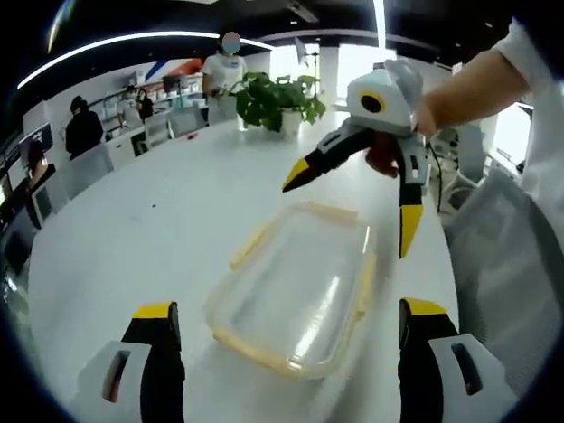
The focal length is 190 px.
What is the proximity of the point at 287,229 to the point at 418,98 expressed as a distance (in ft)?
0.840

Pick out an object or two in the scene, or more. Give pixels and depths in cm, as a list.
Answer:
- container (298,290): 20.9 cm
- white table (131,231): 29.4 cm

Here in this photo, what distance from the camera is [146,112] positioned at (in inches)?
100.72

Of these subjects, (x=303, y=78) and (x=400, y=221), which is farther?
(x=303, y=78)

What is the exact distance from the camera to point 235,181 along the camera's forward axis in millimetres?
439

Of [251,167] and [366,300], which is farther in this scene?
[251,167]

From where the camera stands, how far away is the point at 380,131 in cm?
18.9

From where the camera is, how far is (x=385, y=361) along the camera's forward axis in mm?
128

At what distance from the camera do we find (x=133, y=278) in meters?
0.210

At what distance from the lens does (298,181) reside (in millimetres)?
240

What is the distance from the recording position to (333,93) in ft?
14.839

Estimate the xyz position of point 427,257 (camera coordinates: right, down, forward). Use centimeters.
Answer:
(23.1, 7.2, 23.4)

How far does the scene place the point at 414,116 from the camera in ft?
0.476

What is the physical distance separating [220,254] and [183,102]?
403.8cm

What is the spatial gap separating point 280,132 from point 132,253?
0.645m

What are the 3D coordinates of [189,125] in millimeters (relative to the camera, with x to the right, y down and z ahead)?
(-1413, -1304, 2458)

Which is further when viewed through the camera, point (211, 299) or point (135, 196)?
point (135, 196)

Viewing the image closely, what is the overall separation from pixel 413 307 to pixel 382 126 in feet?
0.586
